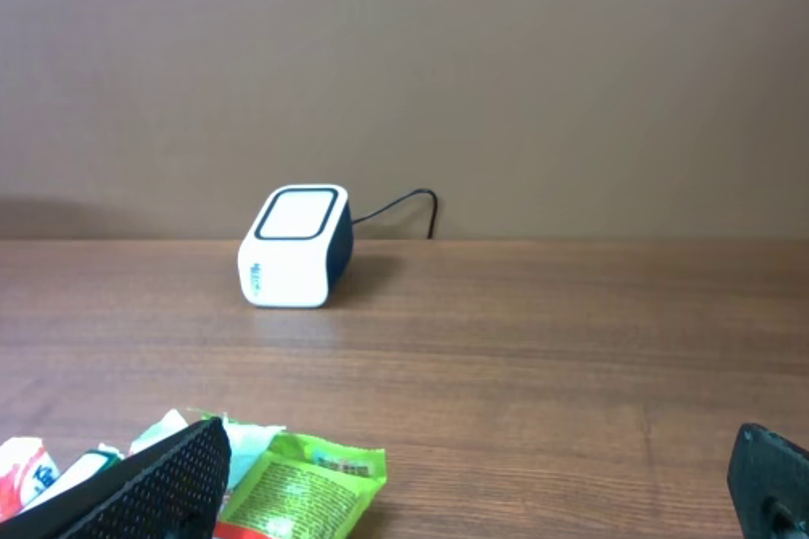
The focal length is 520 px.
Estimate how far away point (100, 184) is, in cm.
66.8
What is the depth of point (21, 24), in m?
0.588
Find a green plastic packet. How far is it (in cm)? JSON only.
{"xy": [307, 489], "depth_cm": 26.5}
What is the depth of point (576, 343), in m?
0.433
